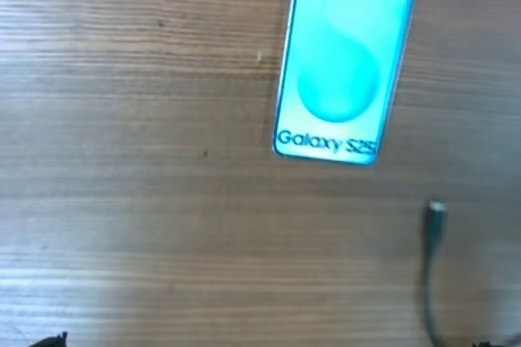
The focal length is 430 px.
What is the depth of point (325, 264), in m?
0.315
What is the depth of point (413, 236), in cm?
31.5
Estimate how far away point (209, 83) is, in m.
0.262
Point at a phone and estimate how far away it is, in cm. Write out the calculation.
Location: (351, 8)
Opposite edges: (284, 55), (397, 72)
Size in pixels = √((397 − 284)² + (72 − 55)²) = 114 px
Physical size ≈ 7.1 cm
Depth = focal length × physical size / size in pixels = 430 × 7.1 / 114 = 26.8 cm
